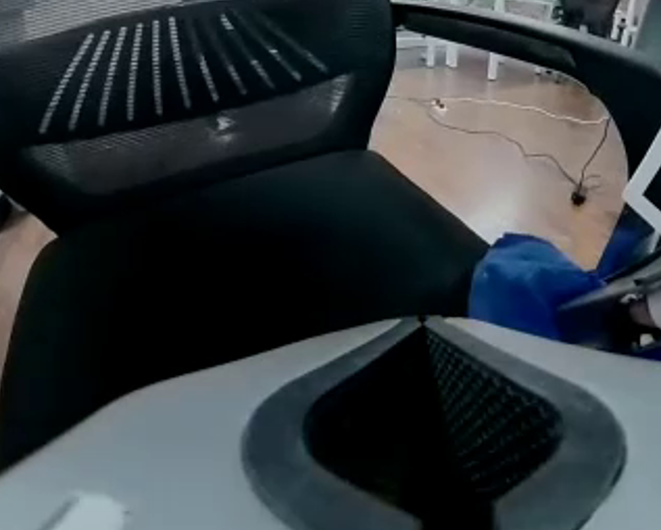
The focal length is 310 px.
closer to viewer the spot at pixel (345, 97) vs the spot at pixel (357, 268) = the spot at pixel (357, 268)
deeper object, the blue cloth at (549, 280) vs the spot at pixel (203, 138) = the spot at pixel (203, 138)
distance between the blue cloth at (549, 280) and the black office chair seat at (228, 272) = 28 cm
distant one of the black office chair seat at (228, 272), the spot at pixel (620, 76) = the black office chair seat at (228, 272)
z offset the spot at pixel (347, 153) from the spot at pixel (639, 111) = 33 cm
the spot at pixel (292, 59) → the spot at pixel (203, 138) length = 14 cm
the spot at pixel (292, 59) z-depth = 31 cm
